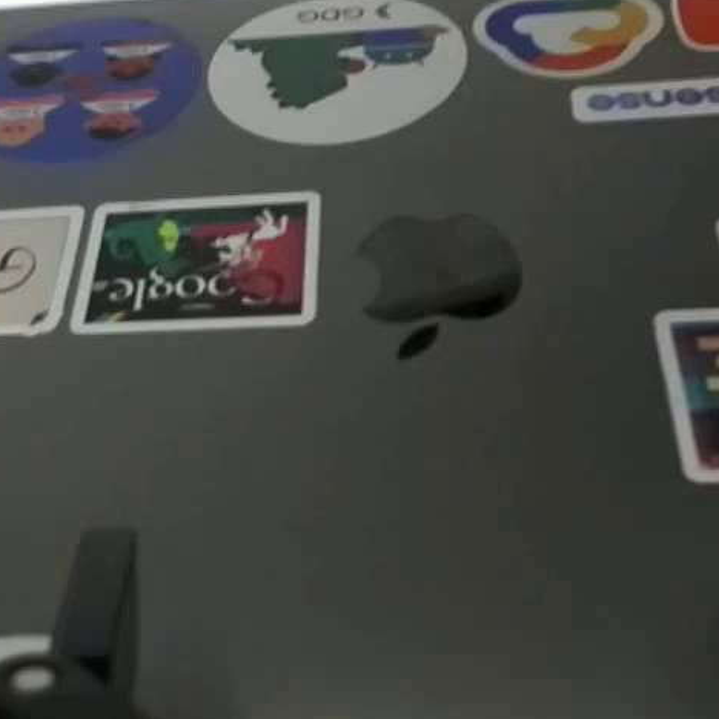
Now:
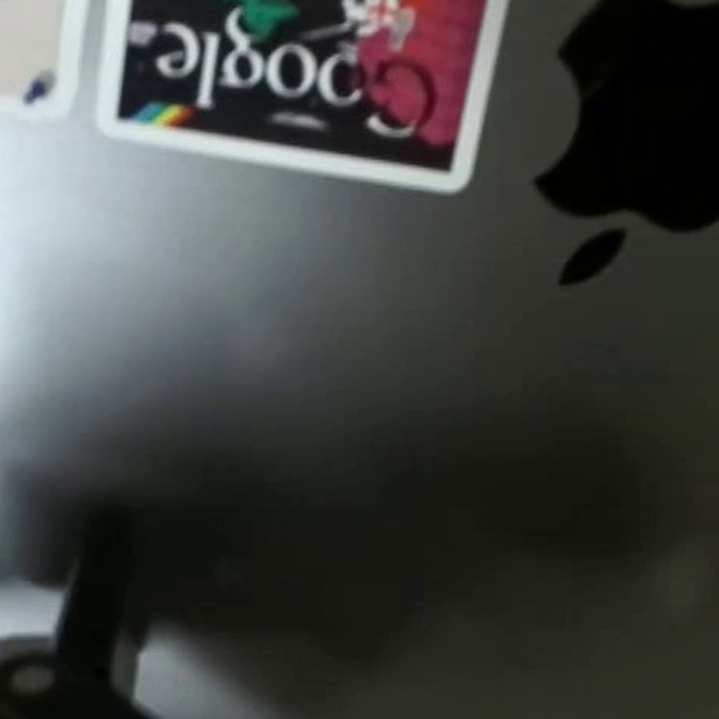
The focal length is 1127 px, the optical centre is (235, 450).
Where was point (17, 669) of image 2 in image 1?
on the gripper
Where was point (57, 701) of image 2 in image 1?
on the gripper
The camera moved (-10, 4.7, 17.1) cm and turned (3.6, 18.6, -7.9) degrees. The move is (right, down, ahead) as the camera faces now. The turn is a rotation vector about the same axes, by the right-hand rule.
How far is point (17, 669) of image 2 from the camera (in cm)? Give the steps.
Match in image 1: it moves with the camera, so can't triangulate
Depth ≈ 11.5 cm
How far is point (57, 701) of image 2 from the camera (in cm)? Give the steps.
Match in image 1: it moves with the camera, so can't triangulate
Depth ≈ 11.1 cm
